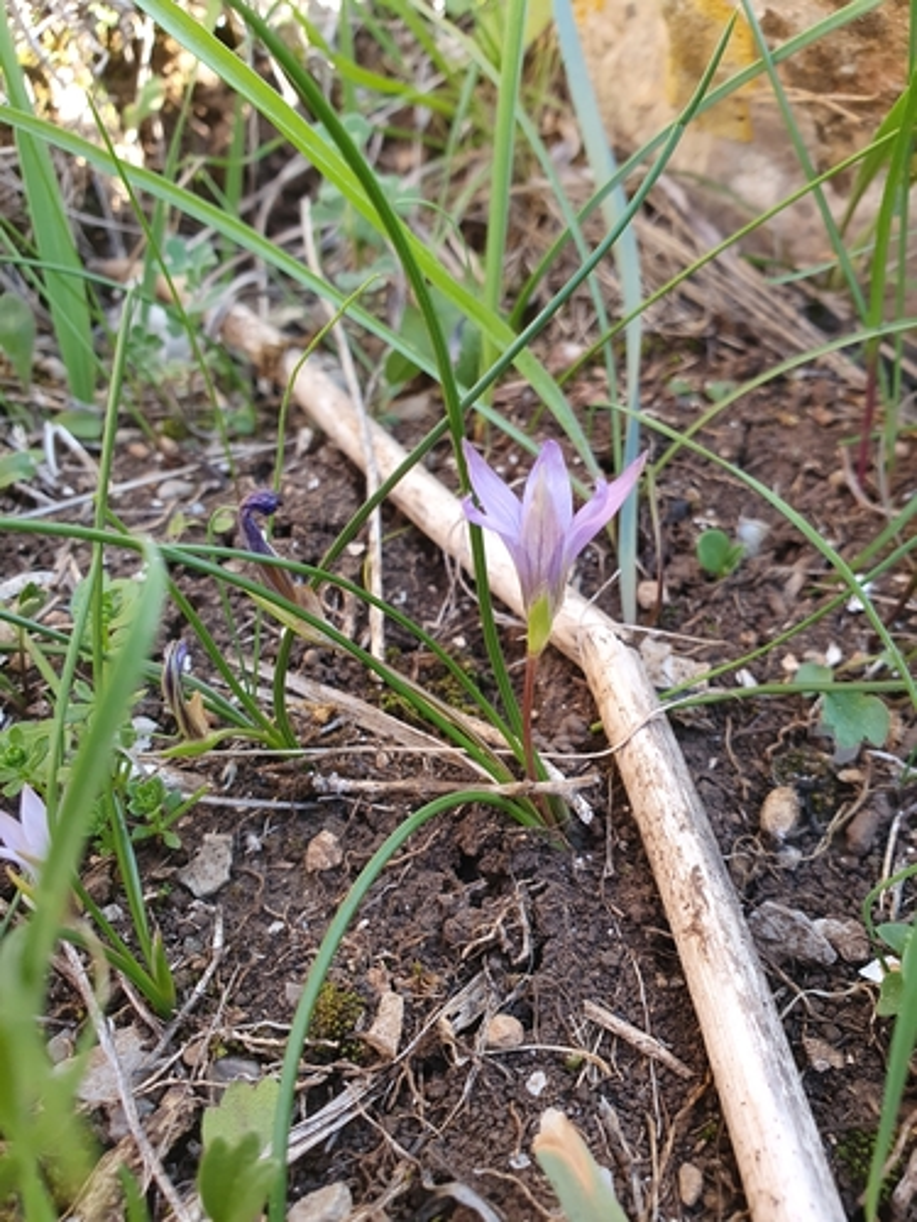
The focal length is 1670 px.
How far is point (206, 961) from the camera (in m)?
0.209
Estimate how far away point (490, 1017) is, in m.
0.202
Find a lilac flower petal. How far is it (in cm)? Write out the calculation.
Location: (600, 509)
Edge pixels: (566, 563), (644, 455)
Size in pixels = sqrt((644 - 566)^2 + (563 - 455)^2) = 133 px
Physical size ≈ 1.5 cm
Depth = focal length * physical size / size in pixels = 1670 * 1.5 / 133 = 18.8 cm
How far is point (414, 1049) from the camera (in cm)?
20.0
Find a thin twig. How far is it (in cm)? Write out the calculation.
Location: (637, 1037)
Edge pixels: (583, 1003), (693, 1076)
Size in pixels = sqrt((693 - 583)^2 + (1076 - 1003)^2) = 132 px
Physical size ≈ 1.6 cm
Depth = focal length * physical size / size in pixels = 1670 * 1.6 / 132 = 20.2 cm
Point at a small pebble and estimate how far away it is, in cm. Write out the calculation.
Location: (788, 934)
Edge pixels: (751, 915), (835, 961)
Size in pixels = sqrt((835 - 751)^2 + (961 - 915)^2) = 96 px
Physical size ≈ 1.2 cm
Depth = focal length * physical size / size in pixels = 1670 * 1.2 / 96 = 20.9 cm
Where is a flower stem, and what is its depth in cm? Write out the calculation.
Location: (529, 736)
Edge pixels: (526, 653), (546, 824)
Size in pixels = sqrt((546 - 526)^2 + (824 - 653)^2) = 172 px
Physical size ≈ 2.1 cm
Depth = focal length * physical size / size in pixels = 1670 * 2.1 / 172 = 20.4 cm
